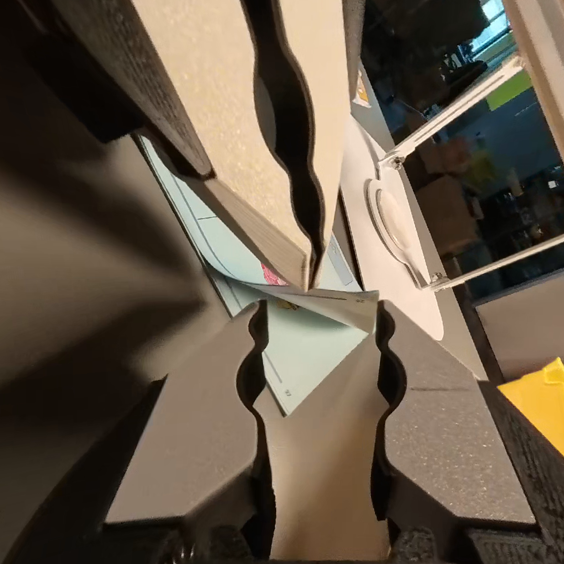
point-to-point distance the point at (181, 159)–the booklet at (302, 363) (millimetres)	116
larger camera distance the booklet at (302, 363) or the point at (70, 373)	booklet at (302, 363)
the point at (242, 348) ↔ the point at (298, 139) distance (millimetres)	66
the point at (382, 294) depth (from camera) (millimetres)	287
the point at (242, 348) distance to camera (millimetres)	106
